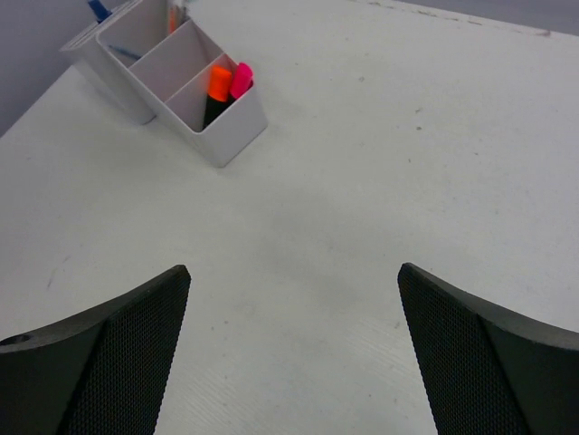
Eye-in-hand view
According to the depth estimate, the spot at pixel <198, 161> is 459 mm from the camera.
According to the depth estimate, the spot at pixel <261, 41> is 536 mm from the camera.
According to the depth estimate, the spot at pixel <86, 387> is 77 mm from the camera.
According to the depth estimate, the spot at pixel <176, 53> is 414 mm from the camera.
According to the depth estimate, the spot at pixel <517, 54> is 444 mm from the camera.
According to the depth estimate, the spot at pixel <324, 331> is 345 mm from the camera.
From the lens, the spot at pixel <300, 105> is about 469 mm away.
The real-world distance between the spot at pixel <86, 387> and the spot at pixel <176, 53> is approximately 421 mm.
